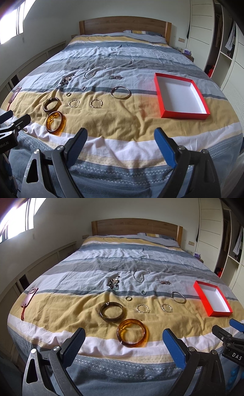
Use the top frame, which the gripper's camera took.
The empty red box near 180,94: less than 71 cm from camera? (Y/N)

Y

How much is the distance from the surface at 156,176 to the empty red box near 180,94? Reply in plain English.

They're about 32.0 cm apart.

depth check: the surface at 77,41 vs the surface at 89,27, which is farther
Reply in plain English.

The surface at 89,27 is further.

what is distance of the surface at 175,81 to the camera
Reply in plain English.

Maybe 37.0 cm.

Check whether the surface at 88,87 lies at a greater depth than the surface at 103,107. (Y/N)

Y

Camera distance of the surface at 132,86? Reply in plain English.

About 36.0 cm.

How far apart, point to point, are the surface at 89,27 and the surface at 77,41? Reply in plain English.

roughly 59.0 cm

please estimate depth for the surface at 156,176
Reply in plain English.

Maybe 14.8 cm.

